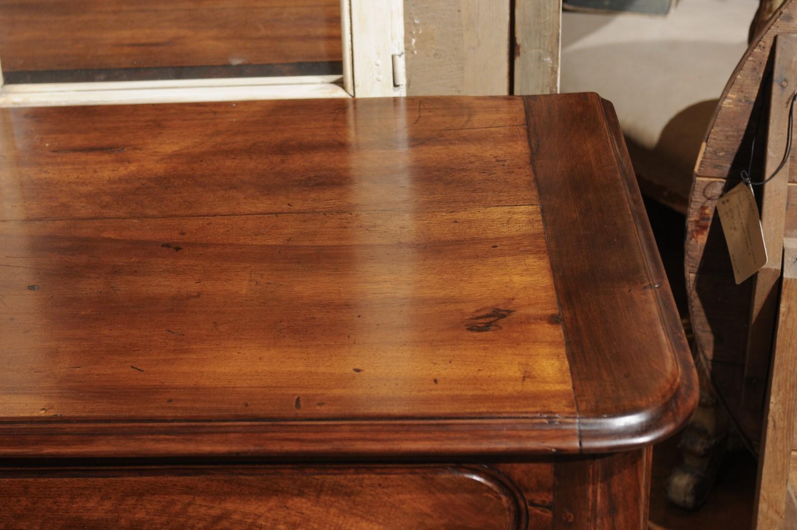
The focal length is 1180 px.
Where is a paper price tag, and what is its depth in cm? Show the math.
Pixel: (742, 232)
Opposite edges: (735, 186), (749, 276)
Apparent size = √((749 - 735)² + (276 - 186)²) = 91 px
Actual size ≈ 8.0 cm
Depth = focal length · actual size / apparent size = 1180 · 8.0 / 91 = 103.7 cm
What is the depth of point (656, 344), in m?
0.700
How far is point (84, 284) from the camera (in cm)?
77.5
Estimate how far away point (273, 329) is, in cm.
73.0
